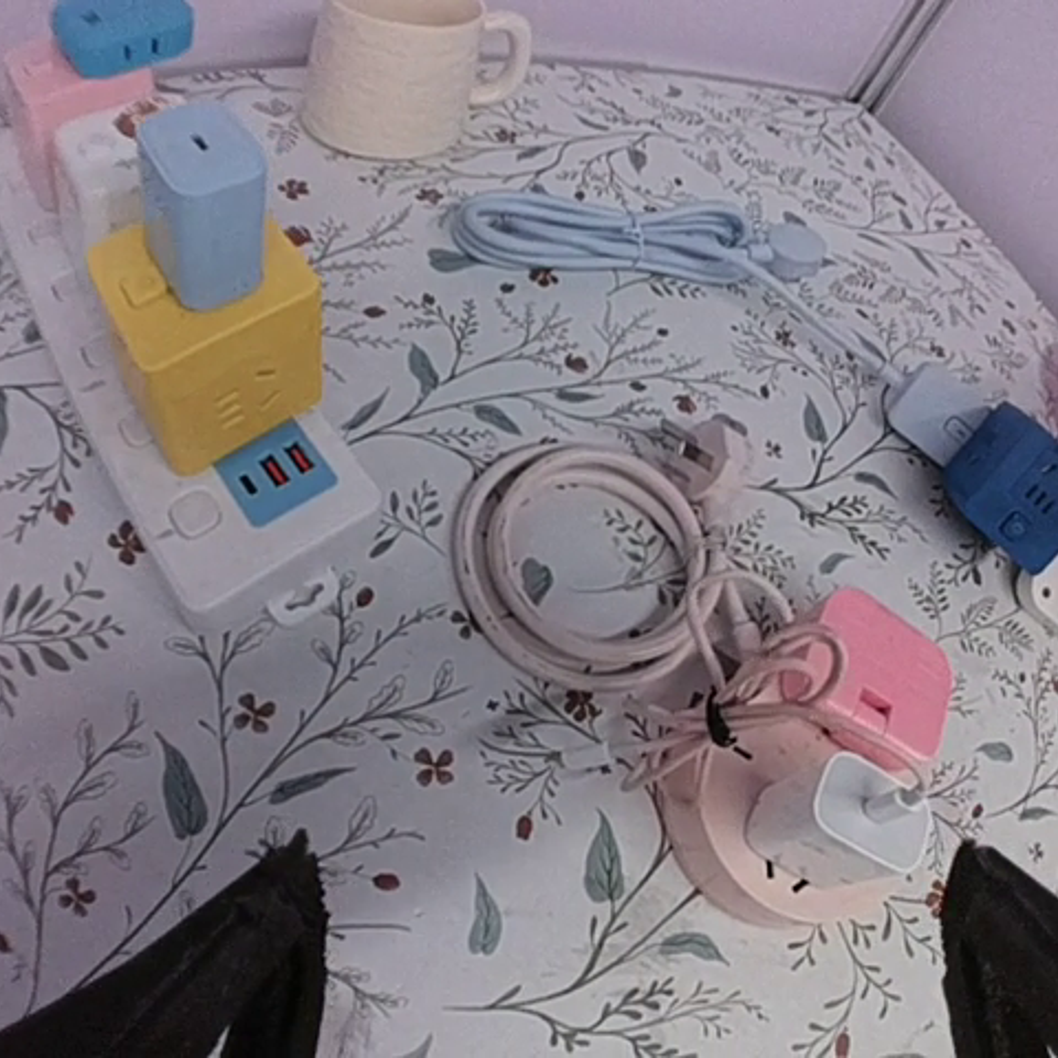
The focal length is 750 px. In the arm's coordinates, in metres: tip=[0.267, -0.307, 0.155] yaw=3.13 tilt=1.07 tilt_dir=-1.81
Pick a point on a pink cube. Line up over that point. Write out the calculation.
Pink cube: pixel (49, 93)
Going straight down, the gripper lands at: (457, 922)
Offset right in the image ≈ -0.224 m
Offset up in the image ≈ 0.243 m
Image right, in the arm's axes = (cos(yaw), sin(yaw)) = (cos(3.13), sin(3.13)) = (-1.000, 0.012)
Image up, in the arm's axes = (-sin(yaw), cos(yaw)) = (-0.012, -1.000)
Move = offset right × image right + offset up × image up = -0.224 × (-1.000, 0.012) + 0.243 × (-0.012, -1.000) = (0.221, -0.246) m
Target = tip + move = (0.267, -0.307) + (0.221, -0.246) = (0.488, -0.553) m
Distance to move = √(0.221² + (-0.246)²) = 0.331 m
Lined up before moving (within 0.02 m)? 0.331 ≥ 0.02, so no
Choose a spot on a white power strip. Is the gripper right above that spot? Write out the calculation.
White power strip: pixel (230, 567)
Going straight down, the gripper lands at: (457, 922)
Offset right in the image ≈ -0.087 m
Offset up in the image ≈ 0.095 m
Image right, in the arm's axes = (cos(yaw), sin(yaw)) = (cos(3.13), sin(3.13)) = (-1.000, 0.012)
Image up, in the arm's axes = (-sin(yaw), cos(yaw)) = (-0.012, -1.000)
Move = offset right × image right + offset up × image up = -0.087 × (-1.000, 0.012) + 0.095 × (-0.012, -1.000) = (0.086, -0.096) m
Target = tip + move = (0.267, -0.307) + (0.086, -0.096) = (0.353, -0.403) m
Distance to move = √(0.086² + (-0.096)²) = 0.129 m
Lined up (within 0.02 m)? 0.129 ≥ 0.02, so no
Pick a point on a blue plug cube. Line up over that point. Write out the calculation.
Blue plug cube: pixel (1015, 479)
Going straight down, the gripper lands at: (457, 922)
Offset right in the image ≈ 0.232 m
Offset up in the image ≈ 0.189 m
Image right, in the arm's axes = (cos(yaw), sin(yaw)) = (cos(3.13), sin(3.13)) = (-1.000, 0.012)
Image up, in the arm's axes = (-sin(yaw), cos(yaw)) = (-0.012, -1.000)
Move = offset right × image right + offset up × image up = 0.232 × (-1.000, 0.012) + 0.189 × (-0.012, -1.000) = (-0.234, -0.186) m
Target = tip + move = (0.267, -0.307) + (-0.234, -0.186) = (0.033, -0.493) m
Distance to move = √((-0.234)² + (-0.186)²) = 0.299 m
Lined up before moving (within 0.02 m)? 0.299 ≥ 0.02, so no
